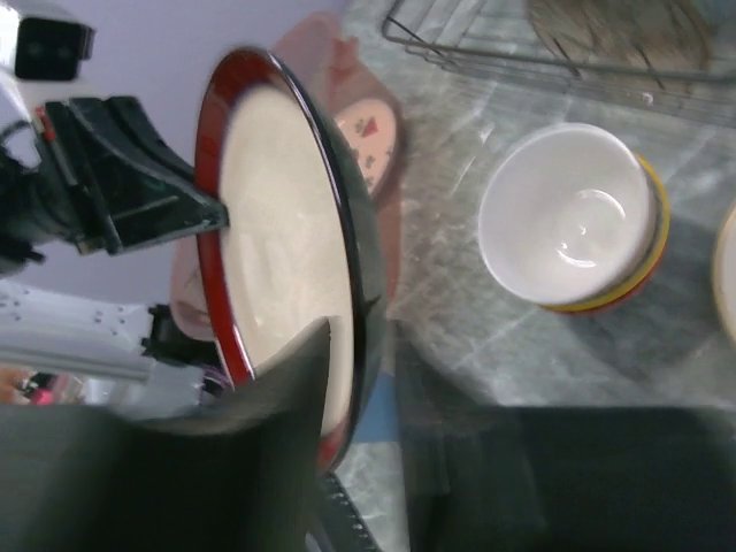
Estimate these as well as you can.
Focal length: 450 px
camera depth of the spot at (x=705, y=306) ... 31.8 cm.
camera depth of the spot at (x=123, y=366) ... 96.3 cm.
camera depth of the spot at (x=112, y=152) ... 28.3 cm.
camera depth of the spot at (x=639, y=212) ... 25.5 cm.
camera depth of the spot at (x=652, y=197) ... 26.1 cm.
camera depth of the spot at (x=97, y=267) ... 87.6 cm.
